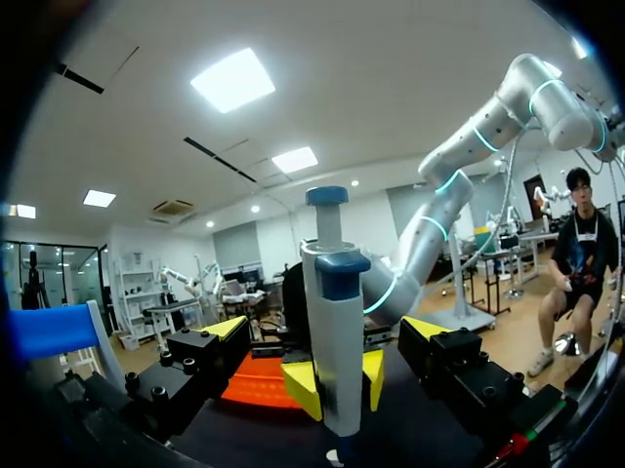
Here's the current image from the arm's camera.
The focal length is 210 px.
Depth reading at the point at (246,202)?
About 13.3 ft.
Depth reading at the point at (269,278)?
About 18.0 ft.
Give me the depth of the point at (410,207).
About 16.5 ft.
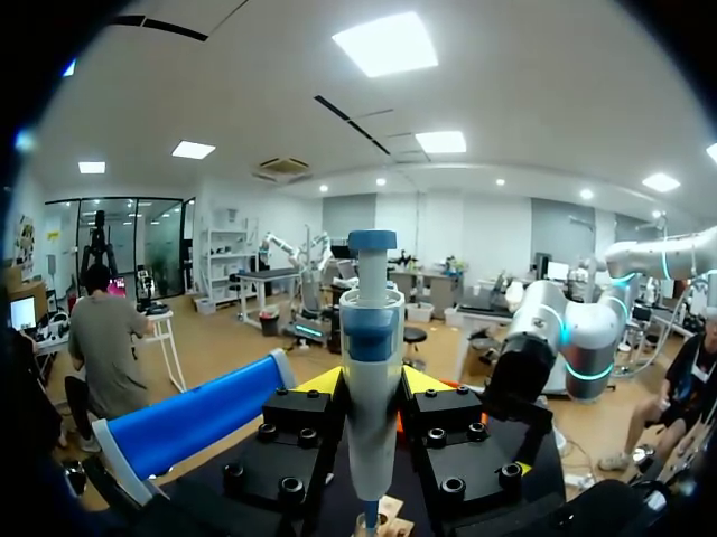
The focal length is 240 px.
Depth reading at the point at (285,337)?
About 9.4 ft.
Depth reading at the point at (400,285)?
About 13.3 ft.
Give me the depth of the point at (555,278).
About 12.7 ft.
